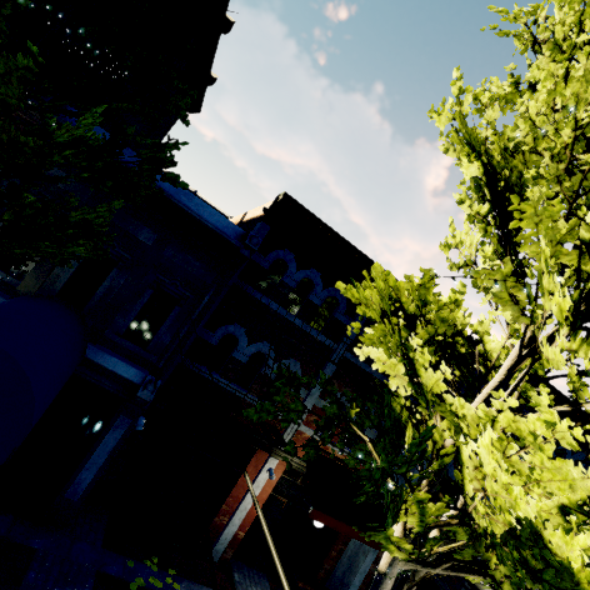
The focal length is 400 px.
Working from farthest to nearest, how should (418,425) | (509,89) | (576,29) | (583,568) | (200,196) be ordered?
1. (200,196)
2. (418,425)
3. (509,89)
4. (576,29)
5. (583,568)

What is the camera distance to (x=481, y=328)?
8.47 metres

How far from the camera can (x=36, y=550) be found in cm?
858

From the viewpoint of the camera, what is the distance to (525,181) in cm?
689

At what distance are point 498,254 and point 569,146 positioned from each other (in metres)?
2.88

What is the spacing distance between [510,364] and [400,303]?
91.3 inches

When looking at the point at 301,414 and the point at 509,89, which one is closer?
the point at 301,414

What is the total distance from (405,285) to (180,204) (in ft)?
16.8

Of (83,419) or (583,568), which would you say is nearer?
(583,568)

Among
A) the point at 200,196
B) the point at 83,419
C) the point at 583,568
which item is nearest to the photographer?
the point at 583,568

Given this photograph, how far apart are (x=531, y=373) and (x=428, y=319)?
2802 mm

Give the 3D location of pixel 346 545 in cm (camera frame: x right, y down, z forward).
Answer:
(167, 781, 1309)

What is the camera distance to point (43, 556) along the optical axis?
853 centimetres

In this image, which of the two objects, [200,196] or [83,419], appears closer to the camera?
[83,419]

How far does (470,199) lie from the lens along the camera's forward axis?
8.12 m

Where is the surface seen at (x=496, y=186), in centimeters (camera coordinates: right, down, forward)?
(423, -228, 804)

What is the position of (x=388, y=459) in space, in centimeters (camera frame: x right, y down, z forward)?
(121, 208, 523)

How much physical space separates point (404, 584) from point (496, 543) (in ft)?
12.2

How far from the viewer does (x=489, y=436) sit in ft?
17.4

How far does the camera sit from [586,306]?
20.4 ft

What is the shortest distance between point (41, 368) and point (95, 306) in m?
3.57

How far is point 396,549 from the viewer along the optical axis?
24.5 ft

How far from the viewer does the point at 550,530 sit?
5.50 metres
